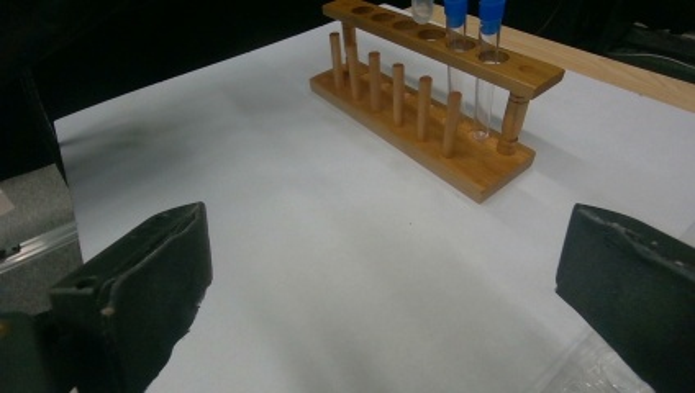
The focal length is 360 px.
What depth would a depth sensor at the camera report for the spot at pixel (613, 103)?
About 346 mm.
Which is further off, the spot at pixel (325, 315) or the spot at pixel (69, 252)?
The spot at pixel (69, 252).
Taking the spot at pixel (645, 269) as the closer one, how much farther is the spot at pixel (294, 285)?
About 175 mm.
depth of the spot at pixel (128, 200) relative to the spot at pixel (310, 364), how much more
About 111 mm.
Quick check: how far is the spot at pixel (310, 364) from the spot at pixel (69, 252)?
About 1269 mm.
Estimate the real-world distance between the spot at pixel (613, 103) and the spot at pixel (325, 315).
About 344 mm.
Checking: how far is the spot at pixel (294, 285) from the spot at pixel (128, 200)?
About 183 mm.
